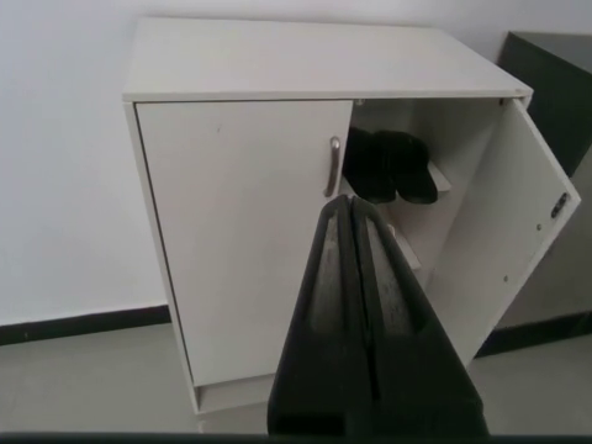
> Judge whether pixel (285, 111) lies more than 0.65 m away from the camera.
no
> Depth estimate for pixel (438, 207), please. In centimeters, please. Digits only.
78.5
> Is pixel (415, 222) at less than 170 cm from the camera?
yes
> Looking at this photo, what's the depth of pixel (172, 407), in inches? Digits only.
38.3
